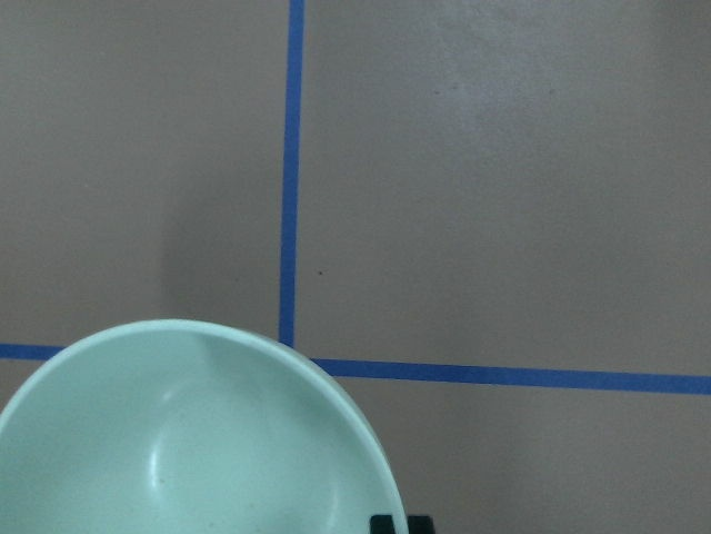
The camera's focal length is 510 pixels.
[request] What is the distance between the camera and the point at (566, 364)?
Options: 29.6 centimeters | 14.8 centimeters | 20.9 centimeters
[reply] 29.6 centimeters
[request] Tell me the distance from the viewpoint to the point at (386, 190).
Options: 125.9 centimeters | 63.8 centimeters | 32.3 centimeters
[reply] 32.3 centimeters
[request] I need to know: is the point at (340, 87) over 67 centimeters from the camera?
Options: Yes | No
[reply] No
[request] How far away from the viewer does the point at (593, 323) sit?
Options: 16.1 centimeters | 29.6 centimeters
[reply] 29.6 centimeters
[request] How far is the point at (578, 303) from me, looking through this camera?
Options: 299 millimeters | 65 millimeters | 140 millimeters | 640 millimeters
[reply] 299 millimeters
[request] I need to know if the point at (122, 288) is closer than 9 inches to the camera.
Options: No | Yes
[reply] No
